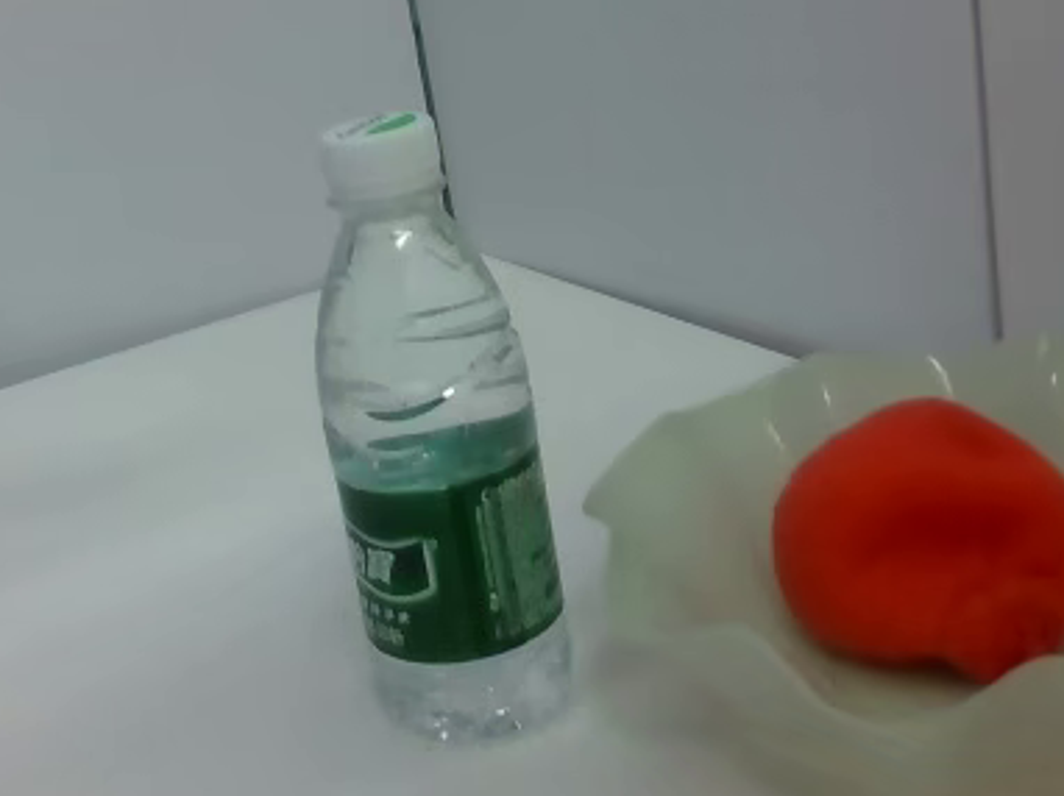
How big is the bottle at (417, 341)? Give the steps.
Real size ~ 17.8 cm
Edges: (382, 115), (479, 739)
Size in the image = sqrt((479 - 382)**2 + (739 - 115)**2) = 631 px
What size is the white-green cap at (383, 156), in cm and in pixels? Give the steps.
Real size ~ 3.0 cm
Edges: (325, 168), (437, 146)
Size in the image = sqrt((437 - 325)**2 + (168 - 146)**2) = 114 px
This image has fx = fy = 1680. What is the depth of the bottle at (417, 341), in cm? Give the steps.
Depth = focal length * real size / size in the image = 1680 * 17.8 / 631 = 47.4 cm
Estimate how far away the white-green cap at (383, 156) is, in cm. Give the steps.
Depth = focal length * real size / size in the image = 1680 * 3.0 / 114 = 44.2 cm
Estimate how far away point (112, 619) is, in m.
0.595
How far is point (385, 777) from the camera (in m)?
0.473
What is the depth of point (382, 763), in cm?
47.9
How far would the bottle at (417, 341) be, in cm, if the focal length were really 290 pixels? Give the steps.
Depth = focal length * real size / size in the image = 290 * 17.8 / 631 = 8.2 cm
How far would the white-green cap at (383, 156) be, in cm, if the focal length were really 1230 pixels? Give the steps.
Depth = focal length * real size / size in the image = 1230 * 3.0 / 114 = 32.4 cm
